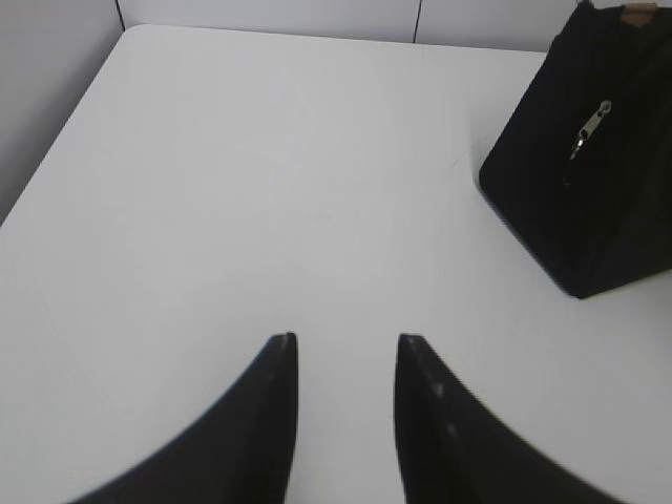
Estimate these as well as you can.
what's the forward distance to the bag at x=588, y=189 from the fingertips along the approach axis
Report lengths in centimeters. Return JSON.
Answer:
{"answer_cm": 25.7}
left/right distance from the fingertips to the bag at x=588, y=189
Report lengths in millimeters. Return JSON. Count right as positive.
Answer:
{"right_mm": 173}
